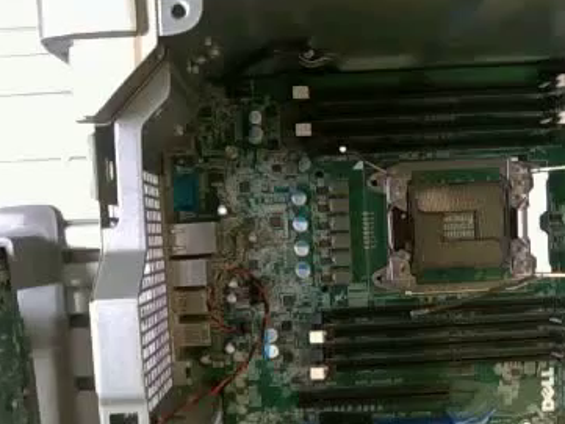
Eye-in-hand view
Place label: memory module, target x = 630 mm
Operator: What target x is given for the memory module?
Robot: The target x for the memory module is 630 mm.
Operator: Depth estimate for the spot near 7,395, please.
Robot: about 31.3 centimetres
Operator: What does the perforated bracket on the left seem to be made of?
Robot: Grey metal
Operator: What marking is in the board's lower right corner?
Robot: The word DELL is printed there in white letters.
Operator: I'm wondering how far the CPU socket near 456,226 is from the spot near 7,395.
Robot: about 26.1 centimetres
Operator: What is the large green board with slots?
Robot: It is a computer motherboard.
